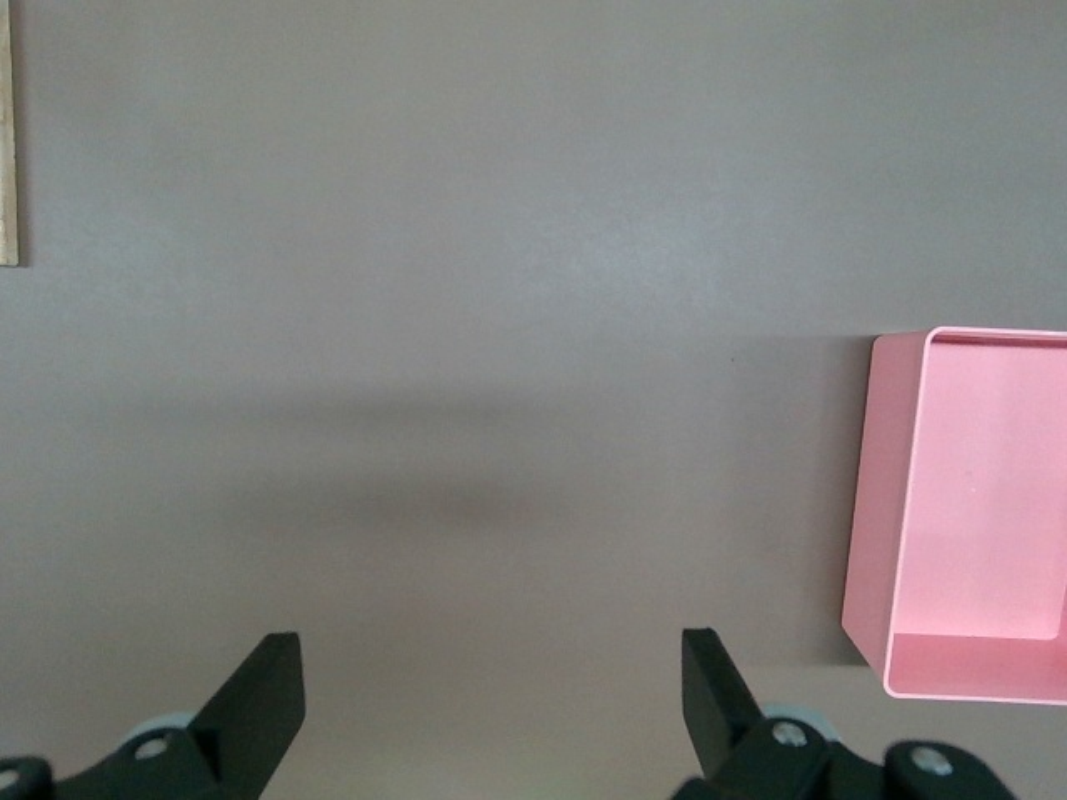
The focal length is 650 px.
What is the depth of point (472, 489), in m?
0.630
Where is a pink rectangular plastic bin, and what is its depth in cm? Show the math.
Position in the image: (957, 559)
Endpoints: (954, 329), (954, 697)
Size in pixels = 697 − 329 = 368 px
Actual size ≈ 32.8 cm
Depth = focal length × actual size / size in pixels = 650 × 32.8 / 368 = 57.9 cm
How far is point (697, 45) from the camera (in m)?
0.572
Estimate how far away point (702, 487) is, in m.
0.628
